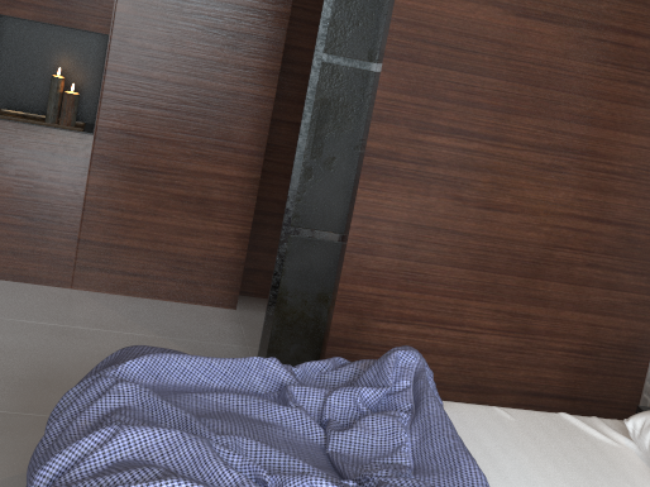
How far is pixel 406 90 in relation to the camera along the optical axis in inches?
181

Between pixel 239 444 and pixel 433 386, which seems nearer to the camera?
pixel 239 444

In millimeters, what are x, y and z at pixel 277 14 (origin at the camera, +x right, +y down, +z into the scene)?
(-237, -1157, 5640)

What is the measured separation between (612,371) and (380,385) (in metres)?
2.12

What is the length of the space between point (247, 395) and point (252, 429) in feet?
0.69

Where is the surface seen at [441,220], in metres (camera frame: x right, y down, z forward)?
(0.50, -0.10, 4.74)

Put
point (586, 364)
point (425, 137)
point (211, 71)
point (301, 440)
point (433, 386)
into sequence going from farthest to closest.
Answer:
1. point (211, 71)
2. point (586, 364)
3. point (425, 137)
4. point (433, 386)
5. point (301, 440)

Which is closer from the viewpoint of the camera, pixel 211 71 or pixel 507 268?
pixel 507 268

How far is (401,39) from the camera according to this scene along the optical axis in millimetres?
4530

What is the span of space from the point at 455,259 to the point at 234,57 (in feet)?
5.49

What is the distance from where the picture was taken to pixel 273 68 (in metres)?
5.70

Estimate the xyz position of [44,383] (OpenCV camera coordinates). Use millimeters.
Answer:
(-1087, 545, 4486)

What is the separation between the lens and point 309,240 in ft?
15.6

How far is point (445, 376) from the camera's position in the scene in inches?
194

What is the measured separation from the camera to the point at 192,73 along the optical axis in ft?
18.5

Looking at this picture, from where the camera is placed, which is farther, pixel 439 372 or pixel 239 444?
pixel 439 372

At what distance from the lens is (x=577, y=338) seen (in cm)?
498

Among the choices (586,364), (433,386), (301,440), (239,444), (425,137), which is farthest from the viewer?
(586,364)

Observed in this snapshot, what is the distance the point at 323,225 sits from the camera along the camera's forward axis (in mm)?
4761

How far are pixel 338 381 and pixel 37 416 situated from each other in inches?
50.8

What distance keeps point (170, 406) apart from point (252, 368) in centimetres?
52

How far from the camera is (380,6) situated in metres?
4.58

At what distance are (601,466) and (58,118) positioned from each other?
3.39 meters
